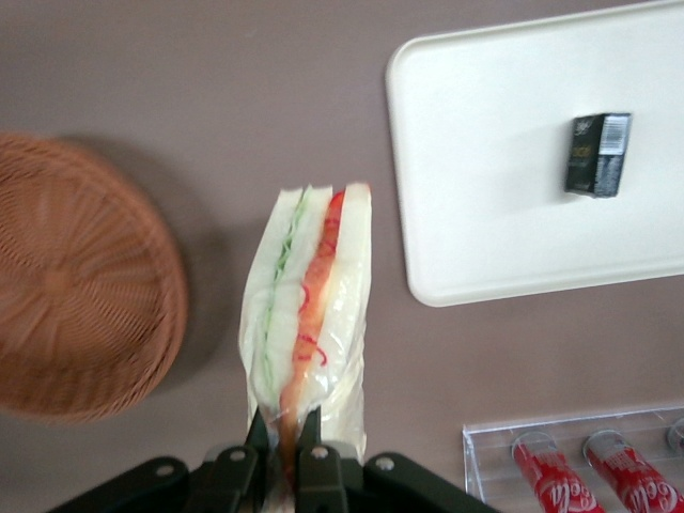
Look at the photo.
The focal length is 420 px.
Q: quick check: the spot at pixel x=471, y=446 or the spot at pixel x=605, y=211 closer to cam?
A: the spot at pixel x=605, y=211
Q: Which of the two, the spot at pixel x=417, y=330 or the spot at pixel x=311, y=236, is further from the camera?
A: the spot at pixel x=417, y=330
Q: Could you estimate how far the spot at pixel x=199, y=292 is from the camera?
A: 45.2 centimeters
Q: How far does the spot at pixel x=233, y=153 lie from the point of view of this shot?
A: 41.6 centimeters
